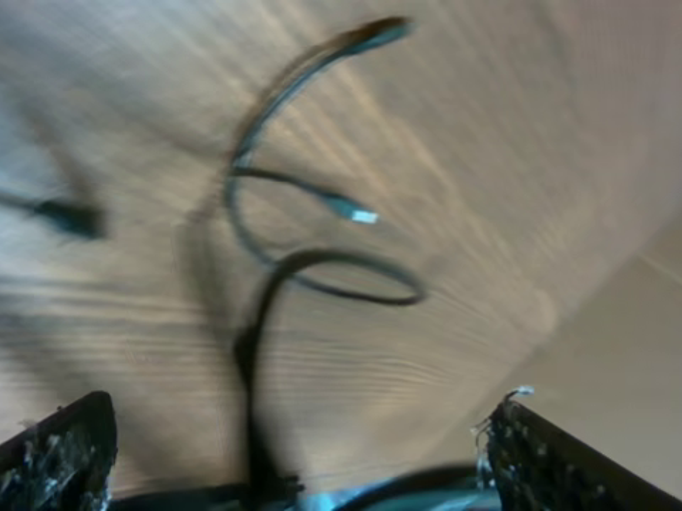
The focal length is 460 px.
1. Between the spot at pixel (97,154) and the spot at pixel (307,149), which is further from where the shot was taken?
The spot at pixel (307,149)
2. Between the spot at pixel (478,233) and the spot at pixel (313,56), which is further from where the shot was taken?
The spot at pixel (478,233)
3. Between the spot at pixel (448,447) and the spot at pixel (105,186), which is further from where the shot was taken?
The spot at pixel (448,447)
4. Looking at this photo, what's the depth of the spot at pixel (391,291) in inches? A rough figure will do. Write numbers in words.
Sixteen inches
5. Distance of the spot at pixel (478,233) relative to the spot at pixel (97,154) in inches? A rough figure will do. Write numbers in words.
Thirteen inches
6. How much is the distance from the spot at pixel (448,447) to the spot at pixel (105,186) in inches? A rough figure will do. Write numbers in words.
Thirty-three inches
7. Tell me how far it is between the spot at pixel (391,291) and the spot at pixel (313,56). Give it in inches. A rough figure will do. Write numbers in words.
Nine inches
